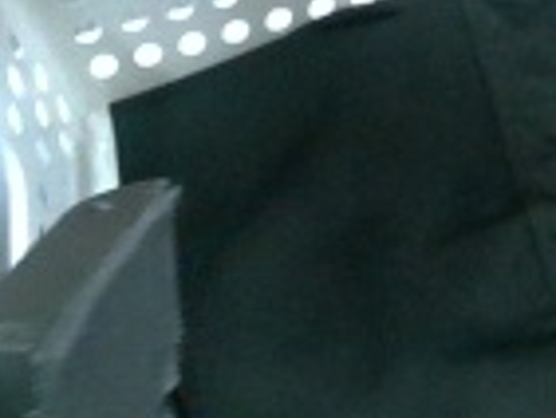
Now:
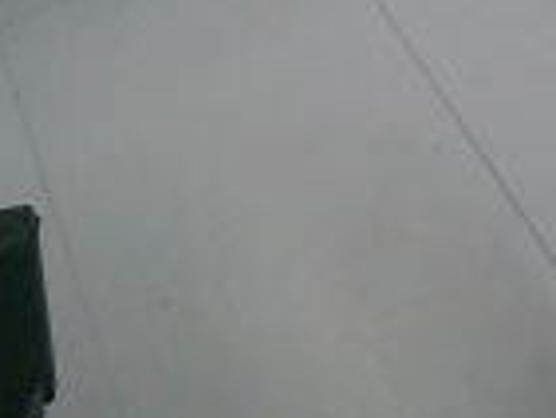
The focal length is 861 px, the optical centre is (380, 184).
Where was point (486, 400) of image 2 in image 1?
out of view
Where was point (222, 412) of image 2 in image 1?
out of view
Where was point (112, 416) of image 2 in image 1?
out of view
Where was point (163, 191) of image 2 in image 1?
out of view
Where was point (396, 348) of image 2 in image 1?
out of view
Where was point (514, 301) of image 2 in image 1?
out of view
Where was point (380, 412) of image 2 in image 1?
out of view
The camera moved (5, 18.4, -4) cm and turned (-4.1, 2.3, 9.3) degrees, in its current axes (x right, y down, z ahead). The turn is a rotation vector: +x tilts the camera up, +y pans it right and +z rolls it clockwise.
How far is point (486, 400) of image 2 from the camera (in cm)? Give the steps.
Match in image 1: out of view, so can't triangulate
Depth by eye ~ 16.3 cm
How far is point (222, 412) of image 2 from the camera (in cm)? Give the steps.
Match in image 1: out of view, so can't triangulate
Depth by eye ~ 16.9 cm
